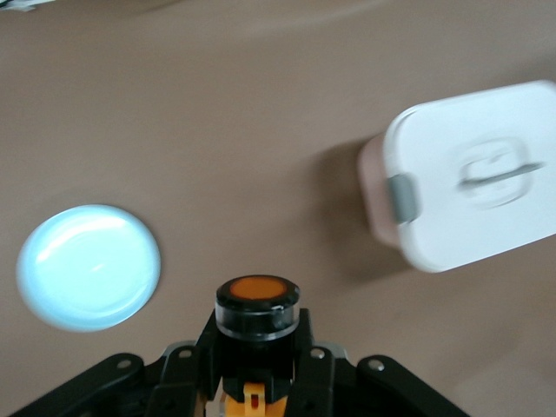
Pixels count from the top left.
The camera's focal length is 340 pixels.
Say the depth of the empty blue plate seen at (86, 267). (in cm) approx. 50.9 cm
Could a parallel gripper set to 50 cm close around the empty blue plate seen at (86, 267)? yes
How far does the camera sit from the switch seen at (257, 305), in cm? approx. 13.0 cm
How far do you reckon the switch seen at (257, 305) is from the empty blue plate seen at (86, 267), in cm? approx. 47.8 cm
